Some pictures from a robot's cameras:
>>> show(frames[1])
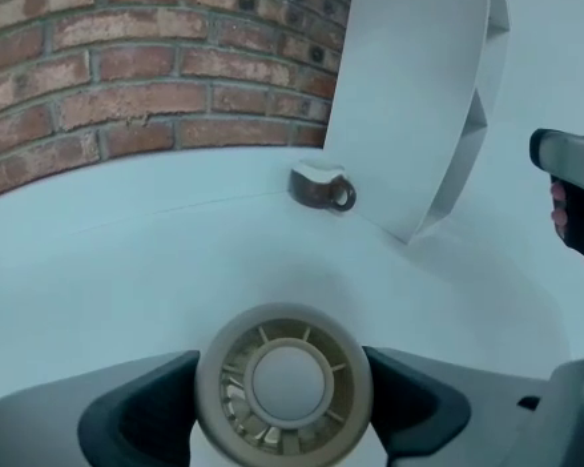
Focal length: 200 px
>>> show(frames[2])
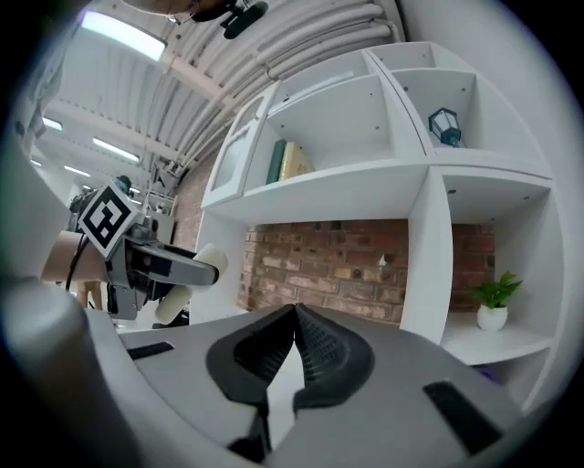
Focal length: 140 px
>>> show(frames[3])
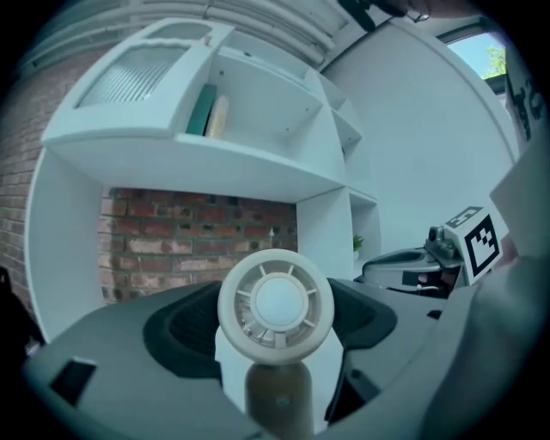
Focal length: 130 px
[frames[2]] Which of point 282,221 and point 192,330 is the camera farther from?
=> Point 282,221 is more distant.
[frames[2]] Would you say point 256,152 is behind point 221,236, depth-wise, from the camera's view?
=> No
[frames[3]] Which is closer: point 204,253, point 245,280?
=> Point 245,280 is closer.
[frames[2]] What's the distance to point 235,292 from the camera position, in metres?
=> It's roughly 0.680m from the lens.
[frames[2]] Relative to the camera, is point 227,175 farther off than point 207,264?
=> Yes
